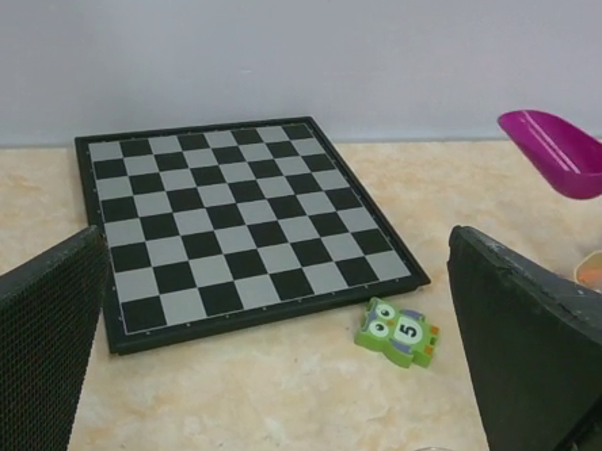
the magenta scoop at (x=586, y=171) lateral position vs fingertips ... right 0.259m
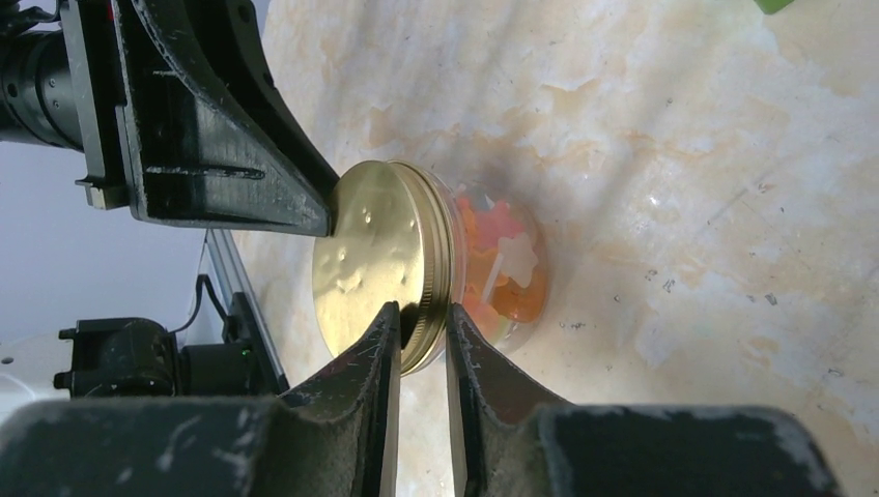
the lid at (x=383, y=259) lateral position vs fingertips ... left 0.016m
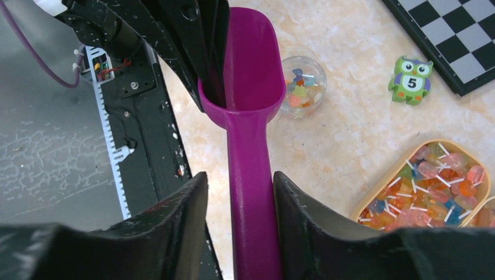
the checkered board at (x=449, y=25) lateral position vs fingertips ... right 0.318m
